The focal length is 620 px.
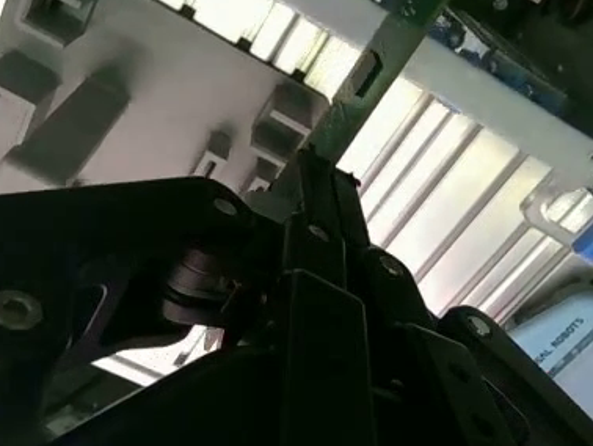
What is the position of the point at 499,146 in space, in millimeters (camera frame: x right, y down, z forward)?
(137, -51, 424)

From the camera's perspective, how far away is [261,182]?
0.406 meters

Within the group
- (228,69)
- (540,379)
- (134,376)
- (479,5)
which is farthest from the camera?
(134,376)

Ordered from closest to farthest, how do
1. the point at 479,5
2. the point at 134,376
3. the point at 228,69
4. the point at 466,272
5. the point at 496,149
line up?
the point at 479,5 → the point at 228,69 → the point at 496,149 → the point at 466,272 → the point at 134,376

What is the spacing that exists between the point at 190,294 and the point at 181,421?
0.041 m

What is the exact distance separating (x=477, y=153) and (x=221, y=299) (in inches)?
13.64

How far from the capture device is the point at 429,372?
94mm

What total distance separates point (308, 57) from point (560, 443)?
325 mm

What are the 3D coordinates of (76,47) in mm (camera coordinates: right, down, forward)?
(-138, -109, 384)

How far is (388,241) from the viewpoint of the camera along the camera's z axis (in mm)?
464

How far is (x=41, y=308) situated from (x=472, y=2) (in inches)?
13.37

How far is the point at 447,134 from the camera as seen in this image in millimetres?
419

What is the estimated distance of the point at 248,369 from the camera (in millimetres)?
84

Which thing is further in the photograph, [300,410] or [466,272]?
[466,272]

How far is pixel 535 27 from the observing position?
346 mm

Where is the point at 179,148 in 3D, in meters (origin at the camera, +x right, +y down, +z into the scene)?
(-0.079, -0.050, 0.419)

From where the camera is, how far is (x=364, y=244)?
137 millimetres

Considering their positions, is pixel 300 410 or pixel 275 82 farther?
pixel 275 82

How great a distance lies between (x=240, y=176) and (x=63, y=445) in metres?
0.369

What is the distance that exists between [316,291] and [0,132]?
0.381 meters

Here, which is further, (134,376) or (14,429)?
(134,376)

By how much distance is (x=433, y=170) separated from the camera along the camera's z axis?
0.433 metres

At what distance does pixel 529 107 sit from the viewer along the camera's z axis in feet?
0.755
